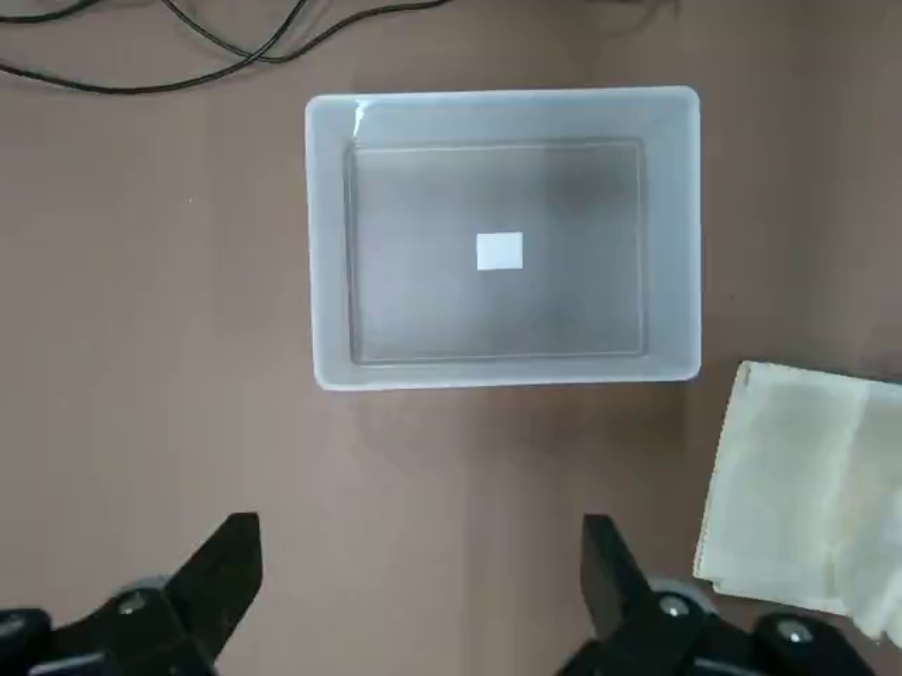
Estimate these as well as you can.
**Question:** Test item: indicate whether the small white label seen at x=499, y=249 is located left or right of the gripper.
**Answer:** right

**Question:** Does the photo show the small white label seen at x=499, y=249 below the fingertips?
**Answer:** no

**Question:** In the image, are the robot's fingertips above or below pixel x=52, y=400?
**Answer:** below

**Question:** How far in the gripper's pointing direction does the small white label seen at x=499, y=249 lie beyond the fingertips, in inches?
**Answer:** 16.2 inches

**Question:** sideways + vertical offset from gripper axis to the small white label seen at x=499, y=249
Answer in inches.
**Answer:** right by 1.9 inches, then up by 3.8 inches

